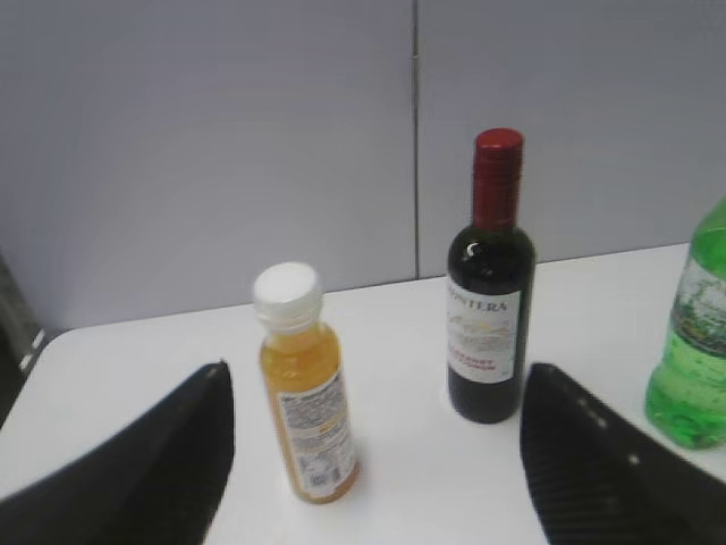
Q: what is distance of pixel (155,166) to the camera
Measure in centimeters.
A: Around 49.2 centimeters.
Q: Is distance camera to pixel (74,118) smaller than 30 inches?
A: Yep
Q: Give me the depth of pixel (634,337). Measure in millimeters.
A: Close to 505 millimeters.
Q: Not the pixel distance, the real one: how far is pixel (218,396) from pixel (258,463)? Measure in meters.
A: Roughly 0.339 meters.
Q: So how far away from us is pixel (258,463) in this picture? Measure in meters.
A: About 0.416 meters from the camera.
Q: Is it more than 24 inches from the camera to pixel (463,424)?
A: Nope
